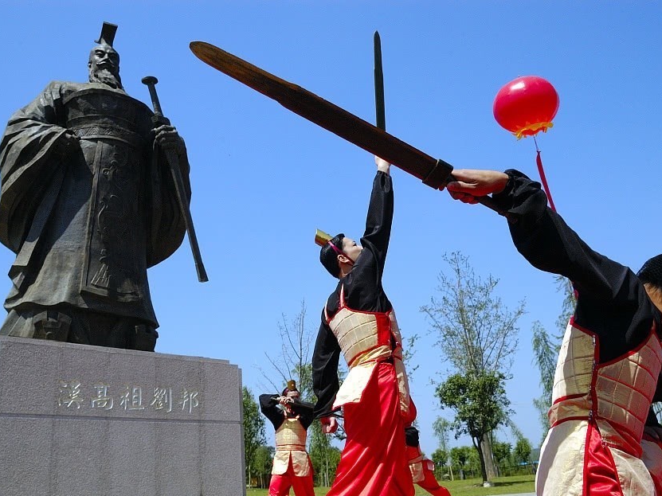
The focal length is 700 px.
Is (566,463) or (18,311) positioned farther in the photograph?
(18,311)

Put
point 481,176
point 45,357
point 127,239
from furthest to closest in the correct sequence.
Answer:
point 127,239 → point 45,357 → point 481,176

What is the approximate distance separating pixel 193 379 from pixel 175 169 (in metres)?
1.97

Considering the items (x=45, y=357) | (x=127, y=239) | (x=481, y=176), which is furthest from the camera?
(x=127, y=239)

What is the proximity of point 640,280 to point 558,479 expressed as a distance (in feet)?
2.49

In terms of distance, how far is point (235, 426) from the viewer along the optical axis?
5.82m

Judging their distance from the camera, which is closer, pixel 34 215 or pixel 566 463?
pixel 566 463

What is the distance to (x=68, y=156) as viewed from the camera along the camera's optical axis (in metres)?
6.08

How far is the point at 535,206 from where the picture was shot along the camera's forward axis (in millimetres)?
2062

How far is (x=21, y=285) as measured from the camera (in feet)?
18.9

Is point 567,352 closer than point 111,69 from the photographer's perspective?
Yes

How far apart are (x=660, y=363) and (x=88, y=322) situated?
180 inches

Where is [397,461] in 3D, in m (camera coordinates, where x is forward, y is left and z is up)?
(3.90, -0.37, -1.19)

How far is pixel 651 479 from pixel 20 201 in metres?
5.55

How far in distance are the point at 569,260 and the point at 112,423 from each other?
4056 mm

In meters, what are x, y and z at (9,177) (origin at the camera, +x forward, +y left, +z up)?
(6.06, 2.80, 0.61)

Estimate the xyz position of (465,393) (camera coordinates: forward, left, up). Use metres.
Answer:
(23.67, -4.56, -4.94)

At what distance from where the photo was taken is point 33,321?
5450mm

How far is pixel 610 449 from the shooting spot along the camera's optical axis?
2.12 metres

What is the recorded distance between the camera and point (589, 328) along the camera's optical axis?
2218 mm

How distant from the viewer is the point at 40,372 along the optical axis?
5003 mm

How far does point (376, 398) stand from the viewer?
159 inches

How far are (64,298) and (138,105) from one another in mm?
1954
